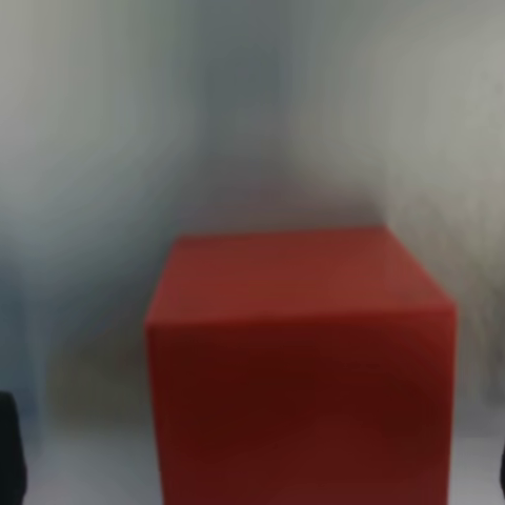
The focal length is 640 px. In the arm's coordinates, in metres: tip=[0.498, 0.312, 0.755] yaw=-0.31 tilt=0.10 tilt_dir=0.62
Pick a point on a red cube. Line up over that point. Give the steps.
Red cube: pixel (301, 346)
Where the gripper would land: (271, 411)
Error right in the image: about 0.002 m
Error up in the image: about 0.026 m
Image right, in the arm's axes = (cos(yaw), sin(yaw)) = (cos(-0.31), sin(-0.31)) = (0.952, -0.305)
Image up, in the arm's axes = (-sin(yaw), cos(yaw)) = (0.305, 0.952)
Move = error right * image right + error up * image up = 0.002 * (0.952, -0.305) + 0.026 * (0.305, 0.952) = (0.010, 0.024) m
New position = tip + move = (0.498, 0.312) + (0.010, 0.024) = (0.508, 0.336) m
Length of the move = sqrt(0.010^2 + 0.024^2) = 0.026 m
Lined up before moving (within 0.02 m)? 0.026 >= 0.02, so no
